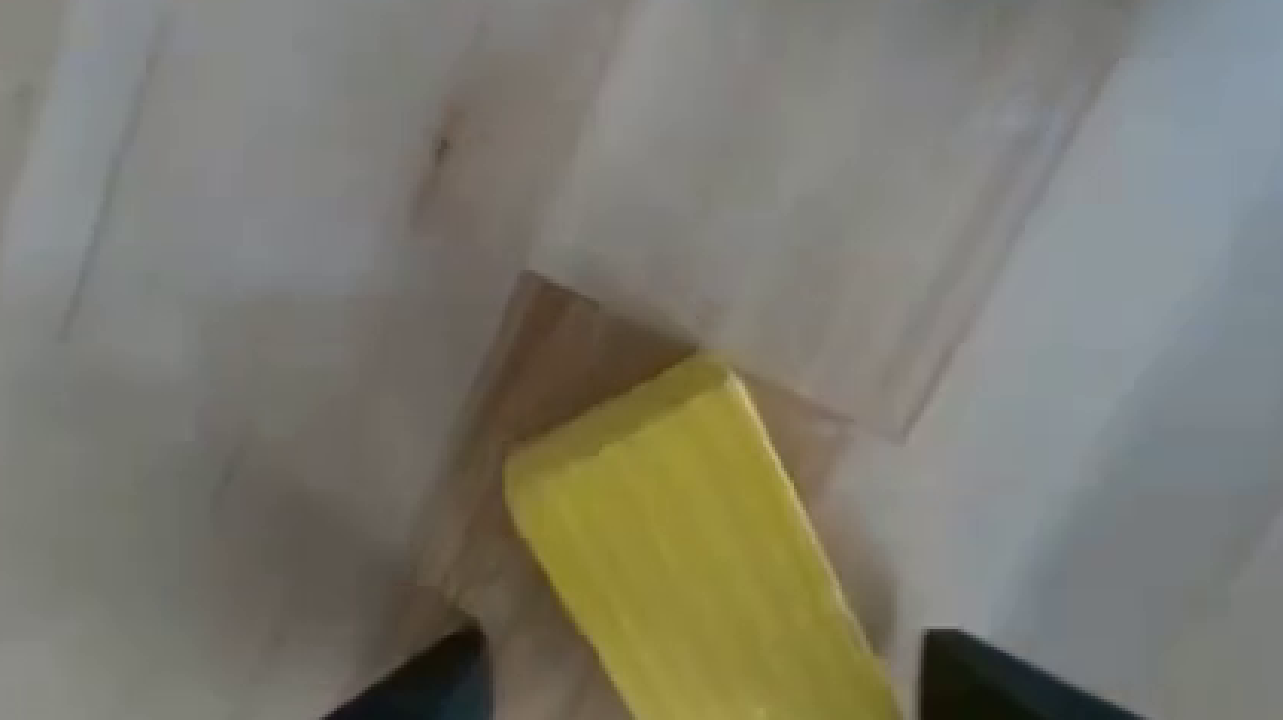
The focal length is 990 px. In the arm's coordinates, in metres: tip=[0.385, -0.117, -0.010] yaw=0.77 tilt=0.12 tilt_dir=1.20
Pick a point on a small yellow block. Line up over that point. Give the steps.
Small yellow block: pixel (749, 669)
Going straight down, the gripper lands at: (715, 671)
Error right in the image ≈ -0.001 m
Error up in the image ≈ 0.009 m
Image right, in the arm's axes = (cos(yaw), sin(yaw)) = (cos(0.77), sin(0.77)) = (0.718, 0.696)
Image up, in the arm's axes = (-sin(yaw), cos(yaw)) = (-0.696, 0.718)
Move = error right × image right + error up × image up = -0.001 × (0.718, 0.696) + 0.009 × (-0.696, 0.718) = (-0.007, 0.006) m
New position = tip + move = (0.385, -0.117) + (-0.007, 0.006) = (0.378, -0.111) m
Length of the move = √((-0.007)² + 0.006²) = 0.009 m
Lined up to begin with (within 0.02 m)? 0.009 < 0.02, so yes
